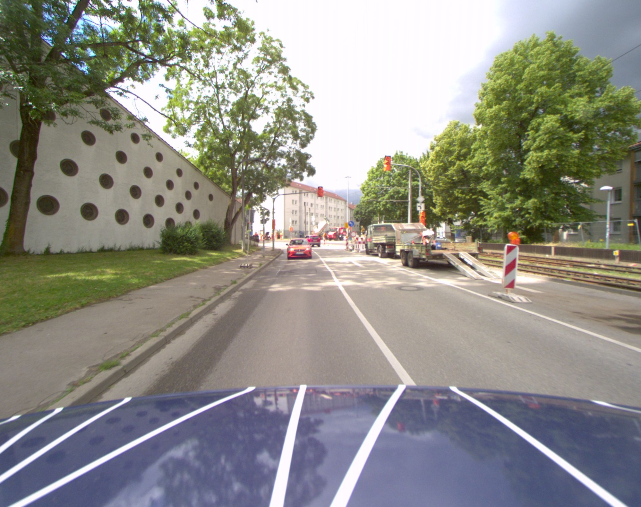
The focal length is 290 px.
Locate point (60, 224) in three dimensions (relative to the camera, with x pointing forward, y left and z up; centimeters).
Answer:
(1415, 1341, 149)

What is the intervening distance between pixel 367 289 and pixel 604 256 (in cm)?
1485

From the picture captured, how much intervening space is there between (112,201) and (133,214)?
1.63m

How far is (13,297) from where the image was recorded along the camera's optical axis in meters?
6.20

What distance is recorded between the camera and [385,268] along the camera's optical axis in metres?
14.1

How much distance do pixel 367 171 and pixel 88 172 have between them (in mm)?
41377

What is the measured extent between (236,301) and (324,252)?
2021cm

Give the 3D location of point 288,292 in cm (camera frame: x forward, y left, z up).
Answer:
(884, 102, -116)

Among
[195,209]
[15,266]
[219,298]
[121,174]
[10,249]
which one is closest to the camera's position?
[219,298]

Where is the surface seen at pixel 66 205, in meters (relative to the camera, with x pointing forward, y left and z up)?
(14.33, 13.31, 2.48)

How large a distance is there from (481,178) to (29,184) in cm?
3472

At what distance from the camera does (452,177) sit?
32262mm

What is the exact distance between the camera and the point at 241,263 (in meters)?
16.4

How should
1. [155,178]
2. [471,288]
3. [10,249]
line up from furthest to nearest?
[155,178] > [10,249] > [471,288]

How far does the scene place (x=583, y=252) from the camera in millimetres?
17302

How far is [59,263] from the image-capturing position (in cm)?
1148

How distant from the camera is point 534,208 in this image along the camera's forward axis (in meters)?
23.7

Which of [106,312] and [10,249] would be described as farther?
[10,249]

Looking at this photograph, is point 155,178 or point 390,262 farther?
point 155,178

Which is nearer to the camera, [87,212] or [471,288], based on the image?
[471,288]

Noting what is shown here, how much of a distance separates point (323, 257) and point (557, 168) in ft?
69.8

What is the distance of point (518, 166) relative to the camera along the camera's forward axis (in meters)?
26.0

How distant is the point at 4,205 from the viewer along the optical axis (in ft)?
39.1
